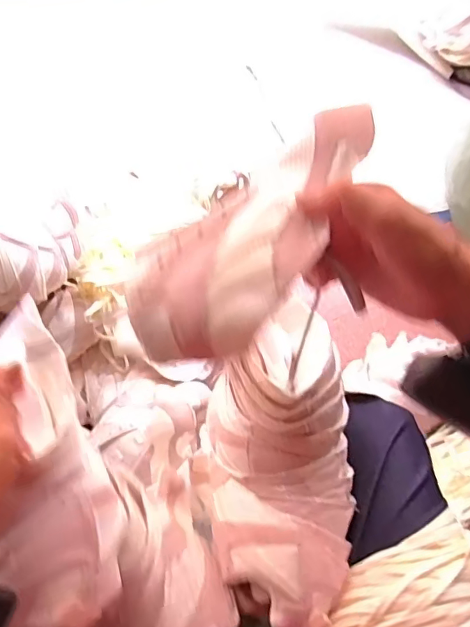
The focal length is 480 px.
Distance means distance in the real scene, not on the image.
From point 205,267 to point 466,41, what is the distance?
5.277 ft

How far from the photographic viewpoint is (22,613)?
1.122ft

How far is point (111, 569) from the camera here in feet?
1.240

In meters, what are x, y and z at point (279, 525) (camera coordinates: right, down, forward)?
(0.043, 0.204, 0.461)

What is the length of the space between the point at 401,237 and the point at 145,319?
14.7 cm

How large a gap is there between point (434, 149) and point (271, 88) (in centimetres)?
64.2

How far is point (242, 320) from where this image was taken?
257 mm

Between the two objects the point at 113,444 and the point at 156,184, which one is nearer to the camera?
the point at 113,444

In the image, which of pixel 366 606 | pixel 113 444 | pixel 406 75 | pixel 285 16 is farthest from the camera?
pixel 285 16

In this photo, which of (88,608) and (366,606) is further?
(366,606)

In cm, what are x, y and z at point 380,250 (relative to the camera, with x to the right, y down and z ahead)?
(7.8, -3.4, 25.7)

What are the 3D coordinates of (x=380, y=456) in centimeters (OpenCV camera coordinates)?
(16.8, 16.5, 55.3)

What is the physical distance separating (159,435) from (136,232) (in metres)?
0.419

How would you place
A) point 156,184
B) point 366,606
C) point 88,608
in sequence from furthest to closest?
point 156,184 → point 366,606 → point 88,608

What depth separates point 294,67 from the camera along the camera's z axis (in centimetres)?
181.0

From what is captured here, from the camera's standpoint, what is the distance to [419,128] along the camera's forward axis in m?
1.722

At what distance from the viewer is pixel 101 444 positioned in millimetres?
736

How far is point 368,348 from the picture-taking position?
99.3cm

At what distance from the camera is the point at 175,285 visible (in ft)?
0.889

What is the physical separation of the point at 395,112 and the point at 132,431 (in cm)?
154.6

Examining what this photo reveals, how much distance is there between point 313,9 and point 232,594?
6.671 ft

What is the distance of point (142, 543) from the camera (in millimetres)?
438

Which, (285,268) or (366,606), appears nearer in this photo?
(285,268)
